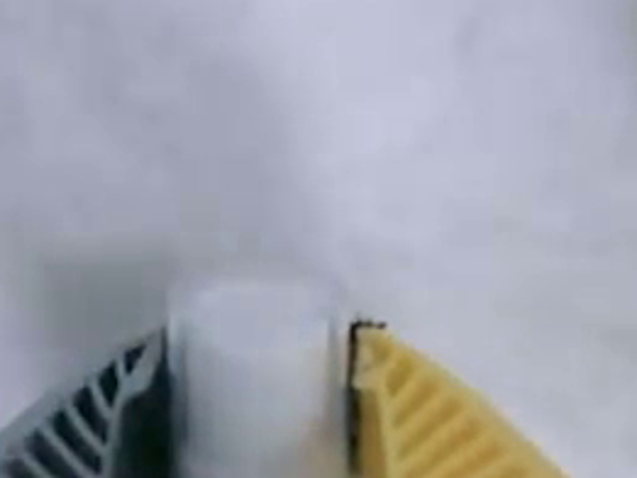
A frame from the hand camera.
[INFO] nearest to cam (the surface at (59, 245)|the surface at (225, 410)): surface at (225, 410)
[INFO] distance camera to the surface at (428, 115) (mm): 133
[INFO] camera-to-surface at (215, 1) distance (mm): 130
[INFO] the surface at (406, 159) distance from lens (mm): 134
